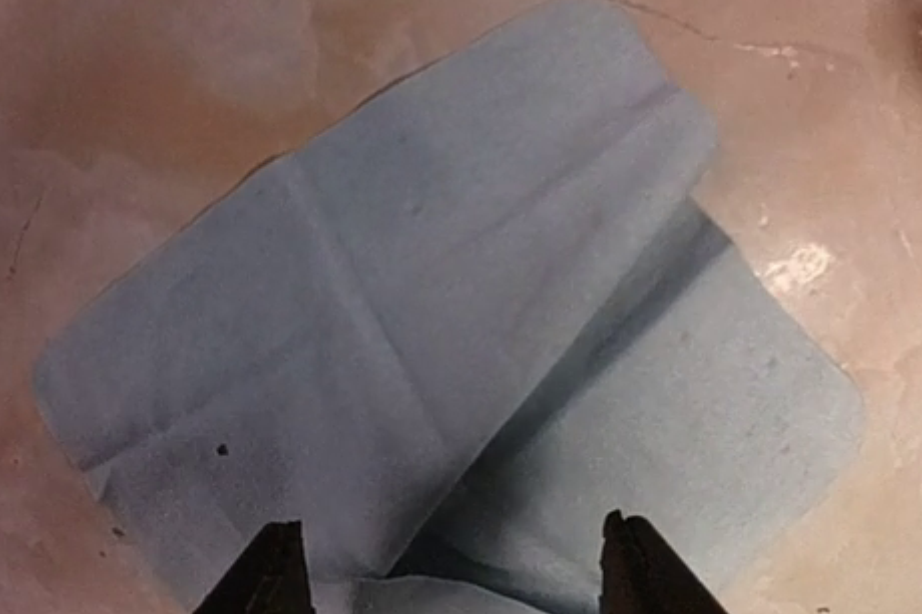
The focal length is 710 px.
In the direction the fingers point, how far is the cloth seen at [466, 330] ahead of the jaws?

Around 0.035 m

